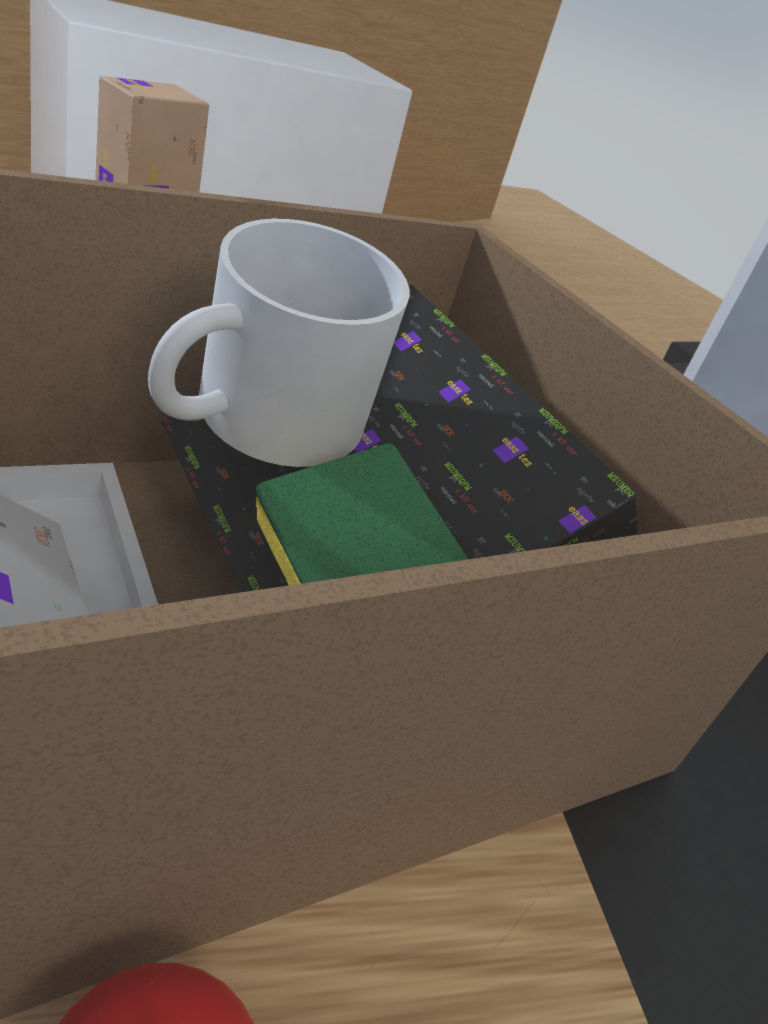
What is the true 3D distance from the mug located at (281, 353) to pixel (459, 960)? Reply in plain English.
Answer:
About 25 cm, straight-line.
depth of pixel (459, 960) relative to pixel (143, 623), how much more
Reply in plain English.
Answer:
Pixel (459, 960) is 13 cm farther back.
How far are pixel (404, 263) and pixel (461, 318) from each other? Reply in plain English.
Answer:
Best guess: 6 cm.
Give me the difference in range between pixel (454, 47) and pixel (631, 462), the first being farther. Reply in plain English.
Answer:
About 349 cm.
